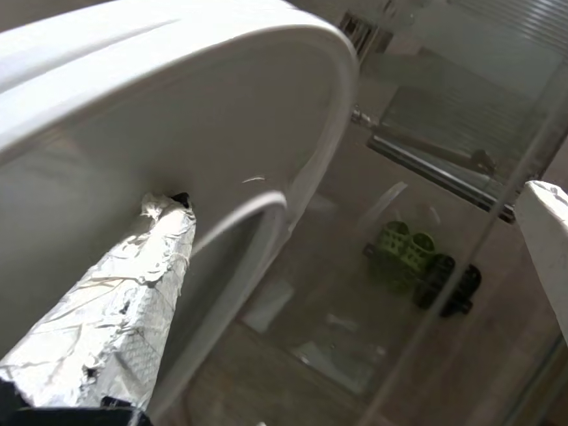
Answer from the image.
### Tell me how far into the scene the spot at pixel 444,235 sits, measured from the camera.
57.2 in.

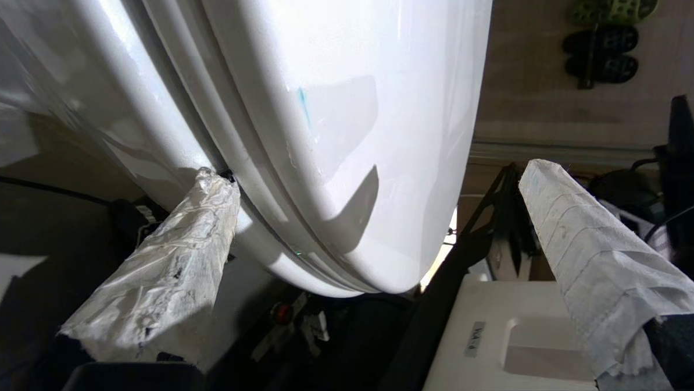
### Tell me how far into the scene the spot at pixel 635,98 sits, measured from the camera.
50.6 in.

